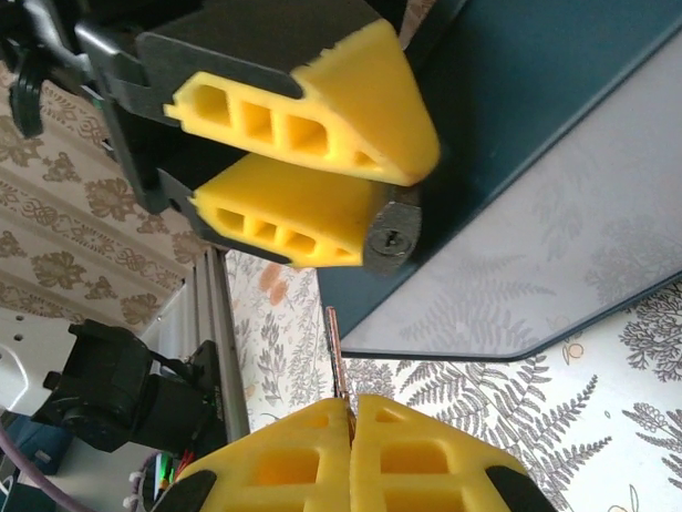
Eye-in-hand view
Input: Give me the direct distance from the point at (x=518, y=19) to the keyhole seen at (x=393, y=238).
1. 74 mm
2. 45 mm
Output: 1
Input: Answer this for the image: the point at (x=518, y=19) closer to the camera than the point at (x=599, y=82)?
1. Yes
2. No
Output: 2
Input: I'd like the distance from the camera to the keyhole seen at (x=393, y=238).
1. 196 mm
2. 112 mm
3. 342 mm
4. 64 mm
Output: 2
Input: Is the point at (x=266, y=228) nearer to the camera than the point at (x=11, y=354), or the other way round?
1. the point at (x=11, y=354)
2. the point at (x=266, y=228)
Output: 2
